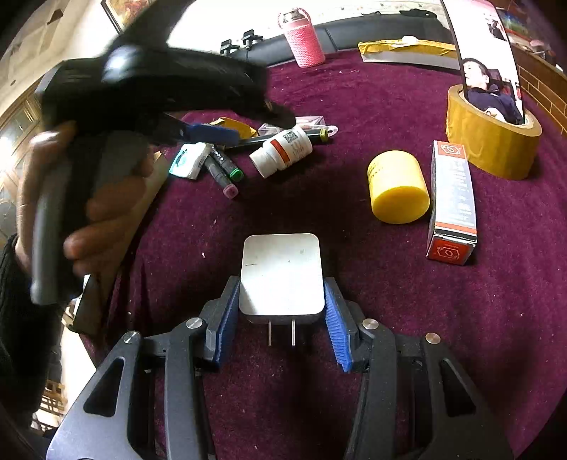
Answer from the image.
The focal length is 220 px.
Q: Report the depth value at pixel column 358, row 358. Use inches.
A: Approximately 2.5 inches.
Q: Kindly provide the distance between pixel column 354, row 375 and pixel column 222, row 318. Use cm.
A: Approximately 7.5 centimeters.
